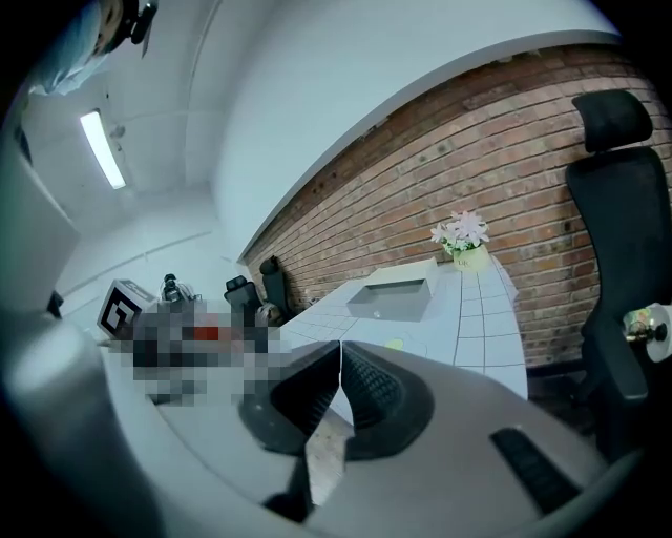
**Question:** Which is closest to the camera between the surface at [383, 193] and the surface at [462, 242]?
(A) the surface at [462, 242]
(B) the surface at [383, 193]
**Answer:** A

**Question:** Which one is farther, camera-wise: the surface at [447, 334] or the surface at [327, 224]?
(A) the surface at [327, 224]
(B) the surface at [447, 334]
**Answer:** A

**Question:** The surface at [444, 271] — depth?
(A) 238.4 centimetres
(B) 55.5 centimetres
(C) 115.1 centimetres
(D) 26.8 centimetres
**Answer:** B

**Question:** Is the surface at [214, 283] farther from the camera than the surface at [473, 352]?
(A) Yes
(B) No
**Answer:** A

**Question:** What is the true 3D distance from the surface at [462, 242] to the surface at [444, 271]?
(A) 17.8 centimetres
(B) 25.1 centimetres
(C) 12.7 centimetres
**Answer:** A

